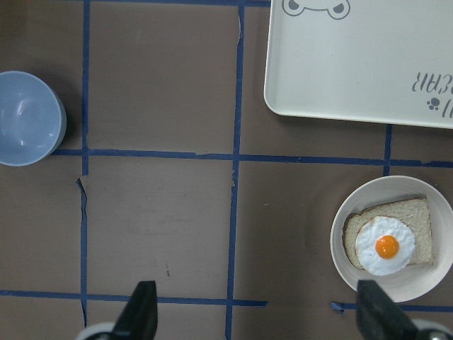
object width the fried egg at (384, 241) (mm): 87
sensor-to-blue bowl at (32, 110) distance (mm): 508
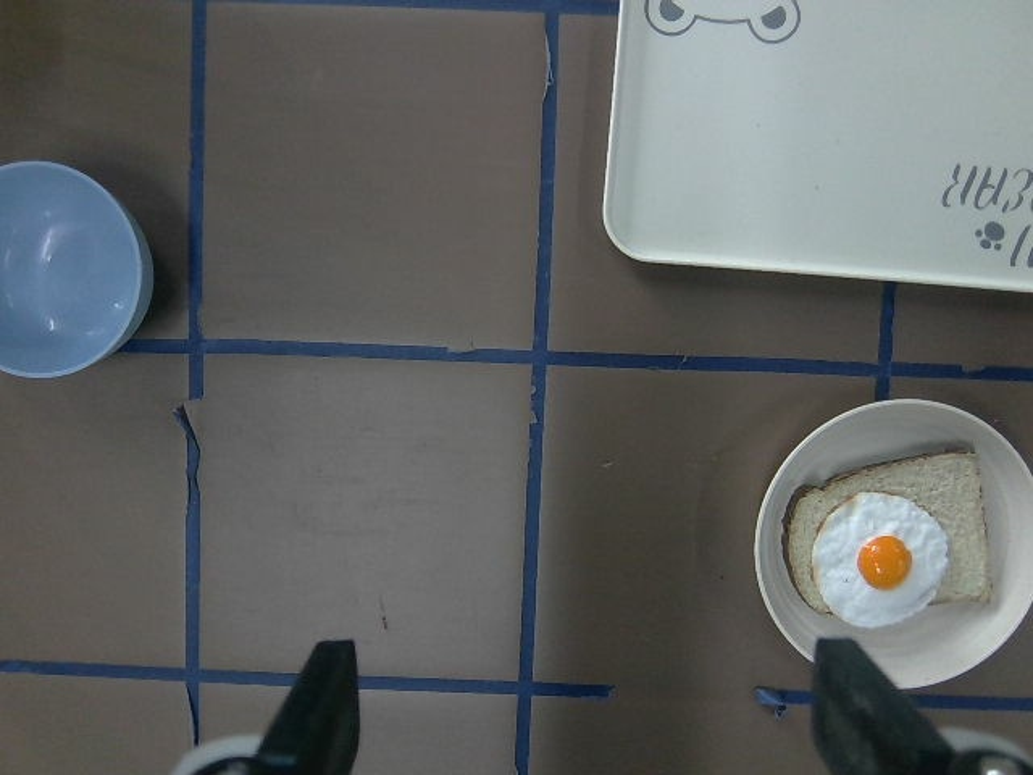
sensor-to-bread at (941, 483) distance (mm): 507
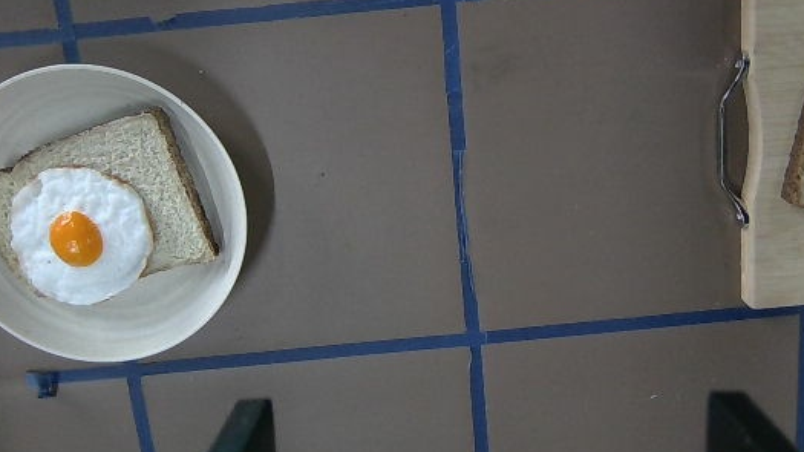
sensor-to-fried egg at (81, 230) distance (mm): 452
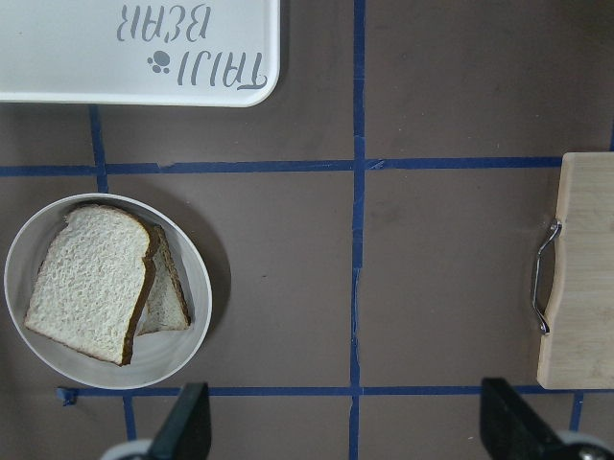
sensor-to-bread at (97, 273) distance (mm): 407
